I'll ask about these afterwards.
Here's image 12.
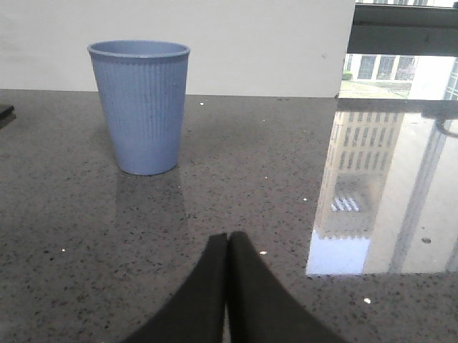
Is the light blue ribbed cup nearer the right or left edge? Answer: Left.
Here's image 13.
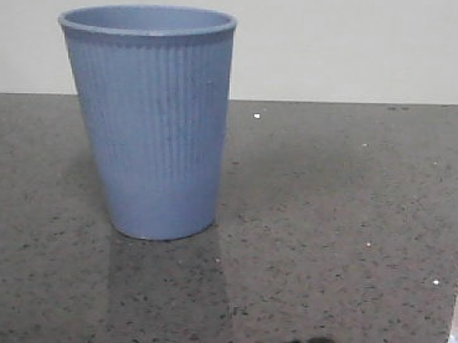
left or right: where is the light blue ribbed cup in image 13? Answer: Left.
